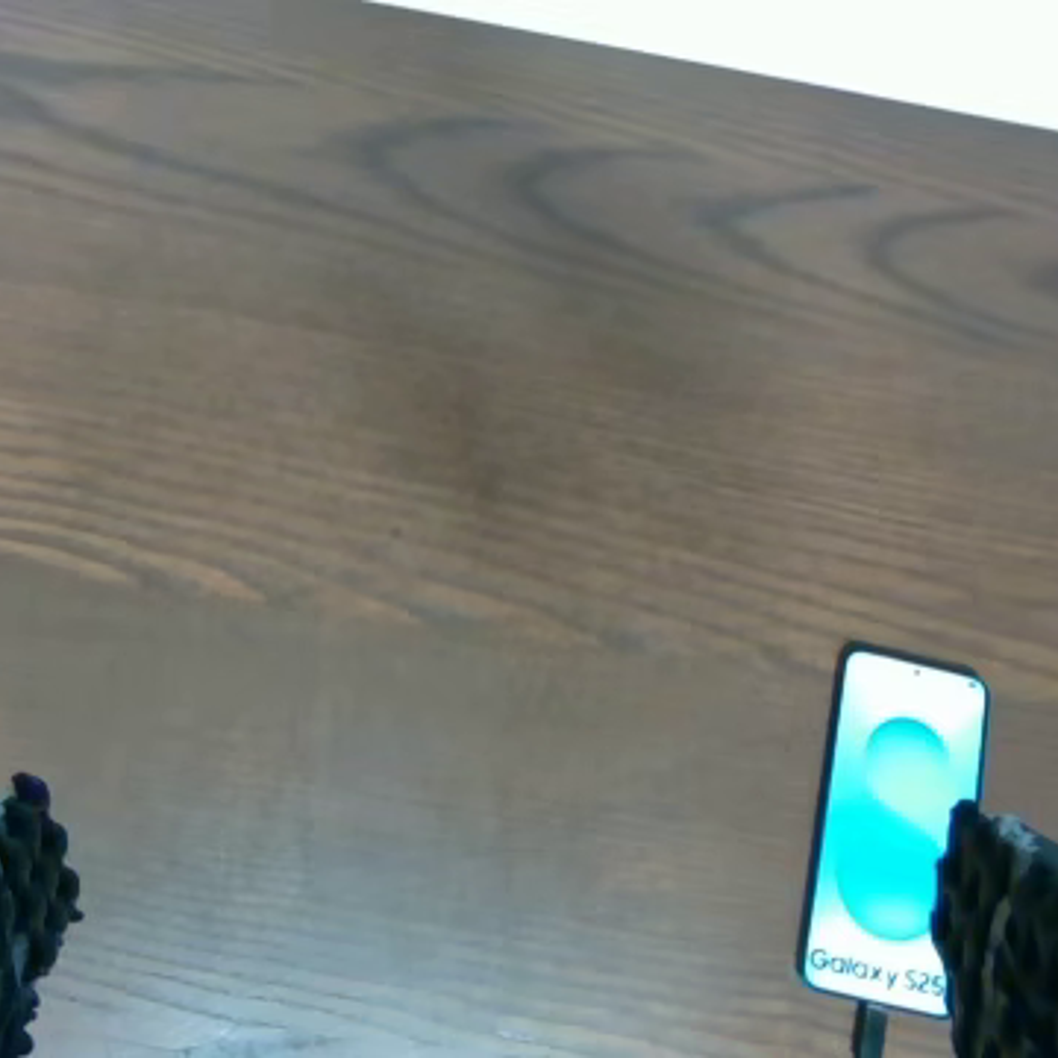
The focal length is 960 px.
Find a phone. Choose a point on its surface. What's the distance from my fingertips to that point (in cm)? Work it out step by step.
Where the fingertips would meet: at (500, 867), depth ≈ 9.5 cm
Phone: at (903, 765), depth ≈ 45.3 cm
Forward = object depth − fingertip depth = 45.3 − 9.5 = 35.8 cm
Right of the fingertips ≈ 18.8 cm
Down from the fingertips ≈ 7.9 cm
Total distance = √(forward² + right² + down²) = √(35.8² + 18.8² + 7.9²) = 41.2 cm
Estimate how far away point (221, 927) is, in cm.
41.1
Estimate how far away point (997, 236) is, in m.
0.55
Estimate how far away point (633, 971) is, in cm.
42.4
